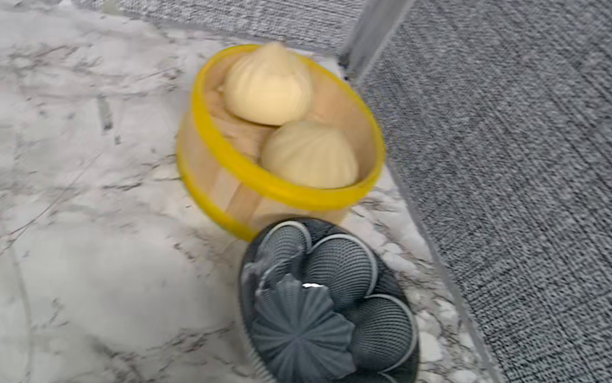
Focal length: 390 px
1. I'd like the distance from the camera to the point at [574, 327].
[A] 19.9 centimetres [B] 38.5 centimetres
[B]
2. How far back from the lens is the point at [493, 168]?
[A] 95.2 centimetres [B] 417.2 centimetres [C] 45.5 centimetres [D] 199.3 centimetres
[C]
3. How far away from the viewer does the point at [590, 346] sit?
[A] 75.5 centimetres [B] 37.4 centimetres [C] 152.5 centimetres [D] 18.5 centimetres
[B]
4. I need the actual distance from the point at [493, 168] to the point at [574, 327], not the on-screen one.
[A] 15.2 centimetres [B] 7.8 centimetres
[A]
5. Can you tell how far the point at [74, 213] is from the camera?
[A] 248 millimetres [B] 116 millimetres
[A]
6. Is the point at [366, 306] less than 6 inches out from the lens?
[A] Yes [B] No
[B]
